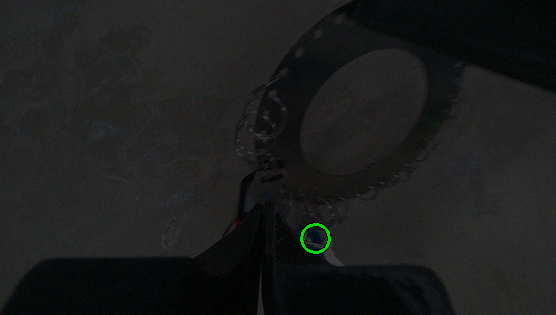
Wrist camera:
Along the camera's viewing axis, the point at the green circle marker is 204 mm out.
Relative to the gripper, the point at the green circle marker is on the right.
